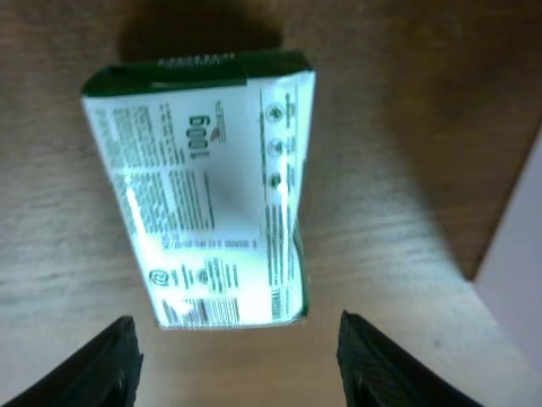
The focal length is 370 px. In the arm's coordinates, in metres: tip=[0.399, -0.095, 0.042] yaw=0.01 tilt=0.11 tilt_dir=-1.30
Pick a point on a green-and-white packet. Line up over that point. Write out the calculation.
Green-and-white packet: at (202, 204)
Where the gripper would land: (238, 274)
Offset right in the image ≈ -0.010 m
Offset up in the image ≈ 0.026 m
Image right, in the arm's axes = (cos(yaw), sin(yaw)) = (cos(0.01), sin(0.01)) = (1.000, 0.010)
Image up, in the arm's axes = (-sin(yaw), cos(yaw)) = (-0.010, 1.000)
Move = offset right * image right + offset up * image up = -0.010 * (1.000, 0.010) + 0.026 * (-0.010, 1.000) = (-0.010, 0.026) m
New position = tip + move = (0.399, -0.095) + (-0.010, 0.026) = (0.389, -0.069) m
Distance to move = sqrt((-0.010)^2 + 0.026^2) = 0.028 m
Already lined up (within 0.02 m)? 0.028 >= 0.02, so no
